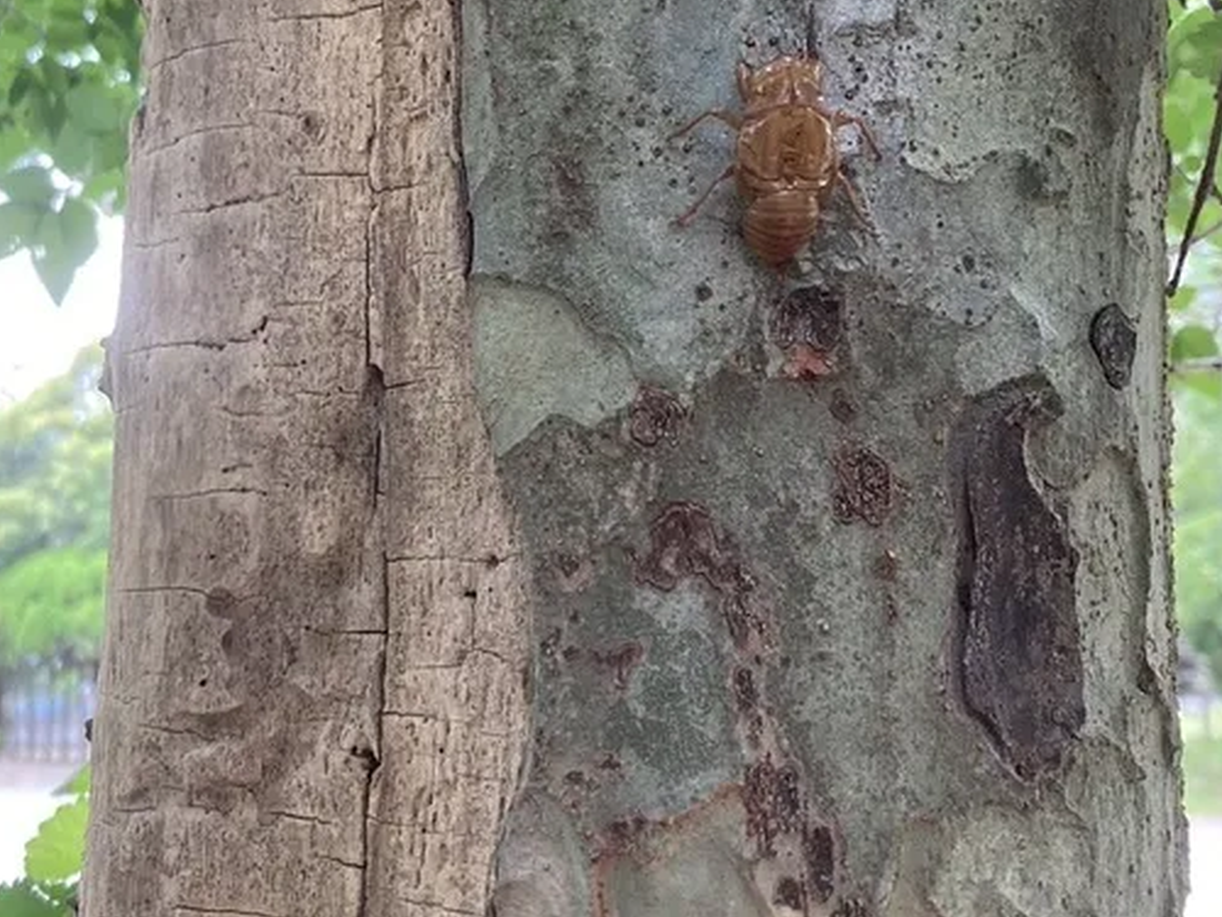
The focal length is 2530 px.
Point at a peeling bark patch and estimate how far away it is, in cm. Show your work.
Position in the image: (1017, 592)
Edges: (998, 392), (1032, 778)
Span in the image = sqrt((1032 - 998)^2 + (778 - 392)^2) = 387 px
Real span ≈ 5.5 cm
Distance = focal length * real span / span in the image = 2530 * 5.5 / 387 = 36.0 cm
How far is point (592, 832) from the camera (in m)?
0.343
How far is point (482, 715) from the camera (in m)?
0.351
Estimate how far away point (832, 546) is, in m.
0.349
